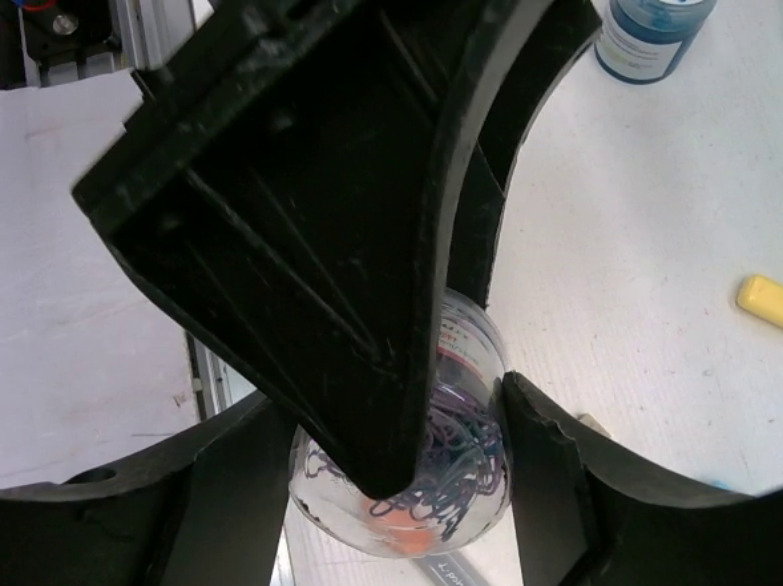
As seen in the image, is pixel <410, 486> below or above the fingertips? In the image, pixel <410, 486> is below the fingertips.
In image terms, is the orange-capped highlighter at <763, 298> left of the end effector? nope
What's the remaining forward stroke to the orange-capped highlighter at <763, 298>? 138 millimeters along the approach axis.
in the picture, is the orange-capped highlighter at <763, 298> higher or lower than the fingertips The orange-capped highlighter at <763, 298> is higher in the picture.
